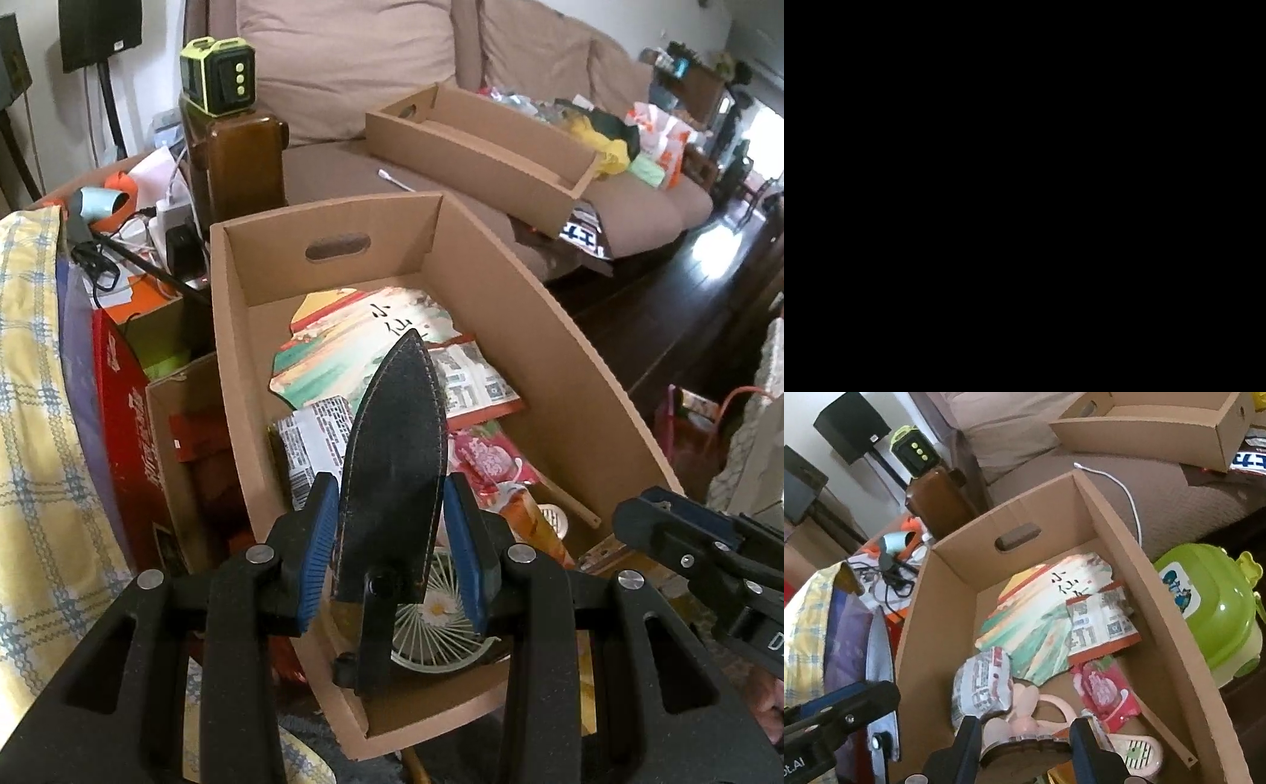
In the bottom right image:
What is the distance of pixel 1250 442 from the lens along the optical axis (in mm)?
398

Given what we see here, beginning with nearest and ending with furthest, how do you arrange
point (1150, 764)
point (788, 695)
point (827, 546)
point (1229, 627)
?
point (1150, 764), point (788, 695), point (1229, 627), point (827, 546)

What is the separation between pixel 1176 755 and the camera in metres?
0.178

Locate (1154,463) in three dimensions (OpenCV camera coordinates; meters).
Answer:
(0.220, -0.228, 0.473)

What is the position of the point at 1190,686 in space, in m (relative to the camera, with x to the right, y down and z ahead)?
(0.090, 0.050, 0.142)

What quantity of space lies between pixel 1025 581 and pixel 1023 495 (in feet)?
0.402

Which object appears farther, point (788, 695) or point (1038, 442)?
point (1038, 442)

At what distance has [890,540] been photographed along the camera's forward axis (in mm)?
733

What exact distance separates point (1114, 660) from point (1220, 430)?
1.214 feet

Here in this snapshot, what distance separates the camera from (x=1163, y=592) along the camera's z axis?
0.591 ft

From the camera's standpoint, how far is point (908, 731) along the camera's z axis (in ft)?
0.754

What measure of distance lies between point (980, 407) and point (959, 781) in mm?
804

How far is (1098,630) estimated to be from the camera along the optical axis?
11.07 inches

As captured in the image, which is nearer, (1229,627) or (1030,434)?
(1229,627)

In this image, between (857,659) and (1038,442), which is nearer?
(857,659)

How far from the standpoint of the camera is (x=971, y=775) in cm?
8.9

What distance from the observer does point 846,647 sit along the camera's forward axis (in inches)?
12.85

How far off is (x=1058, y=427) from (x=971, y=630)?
0.453 m

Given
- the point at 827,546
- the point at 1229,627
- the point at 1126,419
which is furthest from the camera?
the point at 827,546

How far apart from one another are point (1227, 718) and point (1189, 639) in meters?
0.051

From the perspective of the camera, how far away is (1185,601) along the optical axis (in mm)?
380

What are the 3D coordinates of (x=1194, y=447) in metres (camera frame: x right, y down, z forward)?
(0.257, -0.232, 0.390)

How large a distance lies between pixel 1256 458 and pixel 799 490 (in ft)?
3.637
